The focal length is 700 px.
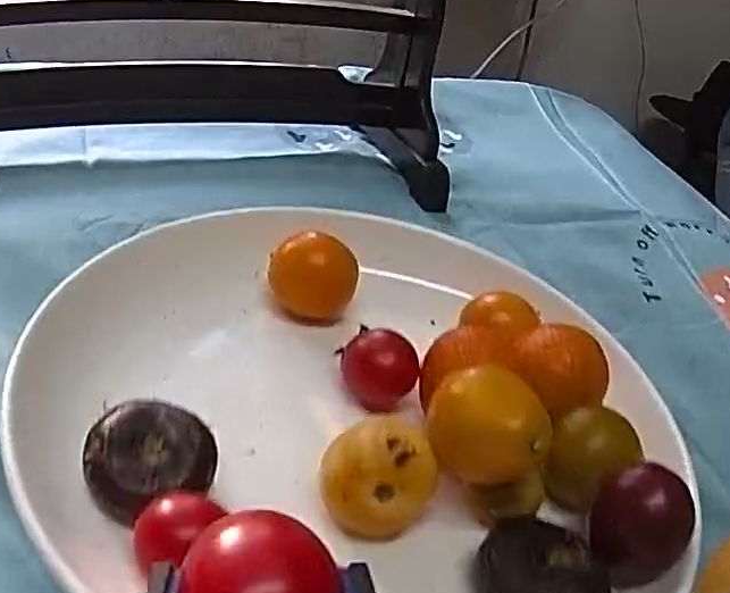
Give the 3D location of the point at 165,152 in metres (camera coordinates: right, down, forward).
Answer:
(-0.128, -0.097, 0.439)

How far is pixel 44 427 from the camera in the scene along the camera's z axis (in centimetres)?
20.7

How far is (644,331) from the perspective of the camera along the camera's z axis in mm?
368

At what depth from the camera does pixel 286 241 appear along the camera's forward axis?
12.04 inches

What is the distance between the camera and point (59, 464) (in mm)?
202

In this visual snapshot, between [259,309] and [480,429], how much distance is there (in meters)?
0.14

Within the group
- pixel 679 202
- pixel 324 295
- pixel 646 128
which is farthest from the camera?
pixel 646 128

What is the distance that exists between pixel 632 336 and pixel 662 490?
0.17 m

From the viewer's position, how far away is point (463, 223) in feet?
1.48

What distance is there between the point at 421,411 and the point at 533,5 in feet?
3.43

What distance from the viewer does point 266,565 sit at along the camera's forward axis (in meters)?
0.10

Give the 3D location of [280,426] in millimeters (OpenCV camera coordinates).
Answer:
(-31, 49, 258)

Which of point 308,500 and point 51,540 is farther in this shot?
point 308,500

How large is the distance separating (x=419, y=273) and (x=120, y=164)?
20.5 cm

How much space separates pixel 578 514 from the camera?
240 mm

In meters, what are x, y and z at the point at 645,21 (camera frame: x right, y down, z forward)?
(0.560, -0.550, 1.223)

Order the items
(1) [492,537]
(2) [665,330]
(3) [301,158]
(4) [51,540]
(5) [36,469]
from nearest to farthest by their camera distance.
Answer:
(4) [51,540] < (5) [36,469] < (1) [492,537] < (2) [665,330] < (3) [301,158]

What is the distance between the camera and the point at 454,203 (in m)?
0.47

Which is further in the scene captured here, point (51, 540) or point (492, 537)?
point (492, 537)

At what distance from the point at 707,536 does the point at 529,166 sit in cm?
33.5

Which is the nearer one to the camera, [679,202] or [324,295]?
[324,295]

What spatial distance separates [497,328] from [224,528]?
0.20 m

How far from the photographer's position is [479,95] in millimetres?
663
